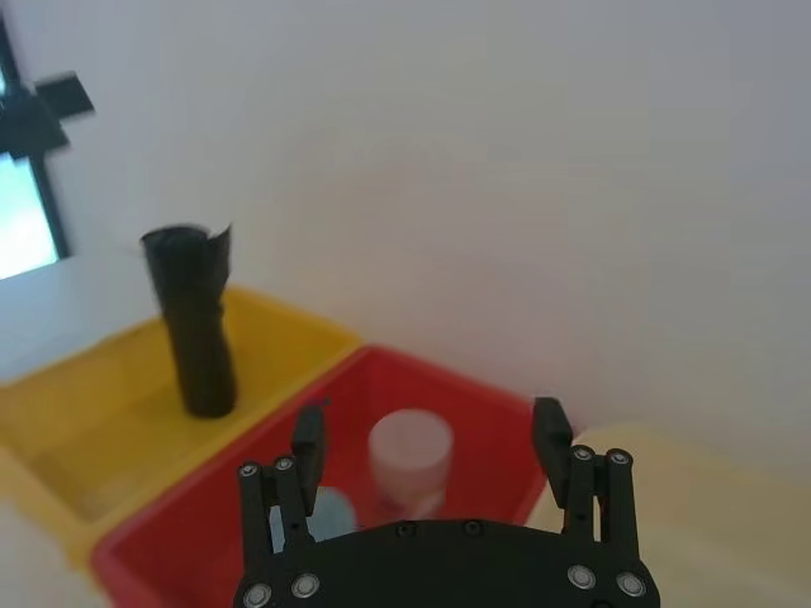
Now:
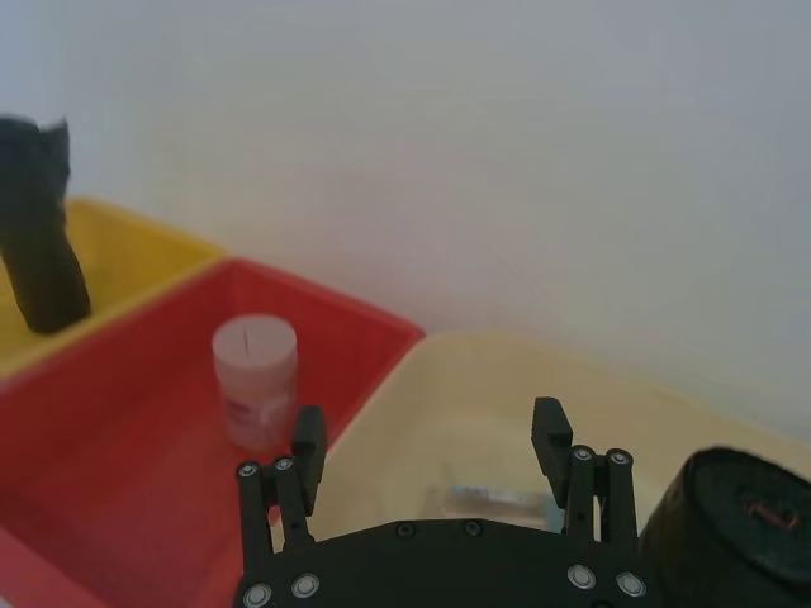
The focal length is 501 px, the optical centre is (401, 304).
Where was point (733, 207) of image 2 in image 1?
out of view
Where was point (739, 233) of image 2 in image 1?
out of view
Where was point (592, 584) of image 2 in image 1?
on the gripper
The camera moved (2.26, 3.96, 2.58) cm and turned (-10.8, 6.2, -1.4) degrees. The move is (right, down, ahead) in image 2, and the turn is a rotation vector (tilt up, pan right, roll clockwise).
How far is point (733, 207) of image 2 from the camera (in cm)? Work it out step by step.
Match in image 1: out of view, so can't triangulate
Estimated depth: about 26.3 cm
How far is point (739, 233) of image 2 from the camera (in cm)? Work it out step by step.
Match in image 1: out of view, so can't triangulate
Estimated depth: about 26.8 cm
